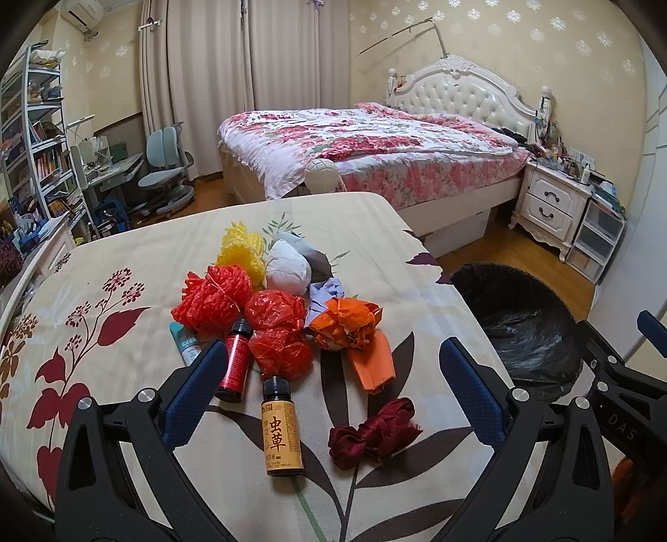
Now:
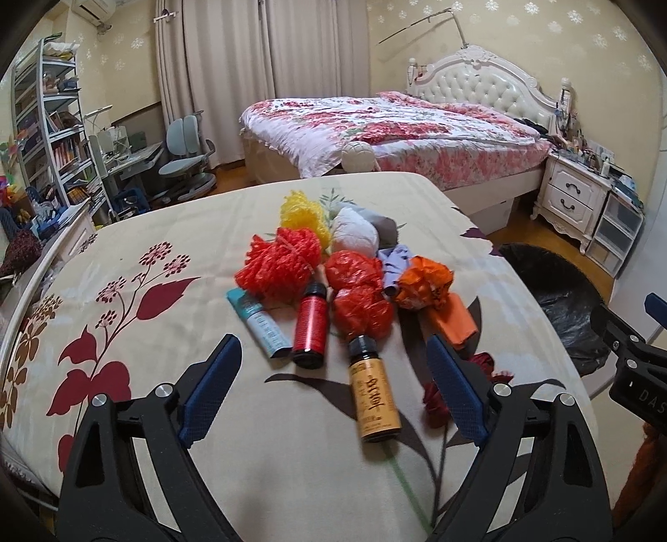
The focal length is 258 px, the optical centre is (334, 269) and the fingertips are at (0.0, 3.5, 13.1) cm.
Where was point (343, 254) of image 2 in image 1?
[262, 295]
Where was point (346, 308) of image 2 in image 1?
[258, 350]
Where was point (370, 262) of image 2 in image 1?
[290, 302]
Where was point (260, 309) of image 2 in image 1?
[194, 343]
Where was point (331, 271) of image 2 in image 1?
[250, 312]
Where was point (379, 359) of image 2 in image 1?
[288, 401]
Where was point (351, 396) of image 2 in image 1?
[265, 431]
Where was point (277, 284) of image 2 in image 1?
[206, 322]
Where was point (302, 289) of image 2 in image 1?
[229, 326]
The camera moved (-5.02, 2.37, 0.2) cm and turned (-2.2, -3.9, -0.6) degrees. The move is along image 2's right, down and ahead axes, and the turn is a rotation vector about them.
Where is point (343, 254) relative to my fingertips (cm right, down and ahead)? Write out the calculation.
In image 1: (262, 295)
Lens distortion: small
Without the rotation = (262, 295) rotated by (2.2, 3.9, 0.6) degrees = (281, 284)
Shift in x = 281 − 343 = -62 px
Pixels from centre = 281 − 334 = -53 px
Depth = (focal length × move right − pixels from centre × move ahead) / shift = (258 × (-5.02) − (-53) × 0.2) / (-62) = (-1295.16 − (-10.6)) / (-62) = -1284.56 / (-62) = 20.7 cm
Right of the camera = (x − centre x) × depth / focal length = (343 − 334) × 20.7 / 258 = 0.7 cm
Down from the camera = (y − centre y) × depth / focal length = (254 − 269) × 20.7 / 258 = -1.2 cm
Offset = (right, down, depth) − fingertips = (0.7, -1.2, 20.7) − (0.0, 3.5, 13.1) = (0.7, -4.7, 7.6) cm
Between the fingers? no
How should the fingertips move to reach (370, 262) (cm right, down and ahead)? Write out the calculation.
In image 1: (290, 302)
Lens distortion: small
Without the rotation = (290, 302) rotated by (2.2, 3.9, 0.6) degrees = (308, 291)
Shift in x = 308 − 370 = -62 px
Pixels from centre = 308 − 334 = -26 px
Depth = (focal length × move right − pixels from centre × move ahead) / shift = (258 × (-5.02) − (-26) × 0.2) / (-62) = (-1295.16 − (-5.2)) / (-62) = -1289.96 / (-62) = 20.8 cm
Right of the camera = (x − centre x) × depth / focal length = (370 − 334) × 20.8 / 258 = 2.9 cm
Down from the camera = (y − centre y) × depth / focal length = (262 − 269) × 20.8 / 258 = -0.6 cm
Offset = (right, down, depth) − fingertips = (2.9, -0.6, 20.8) − (0.0, 3.5, 13.1) = (2.9, -4.1, 7.7) cm
Between the fingers? no
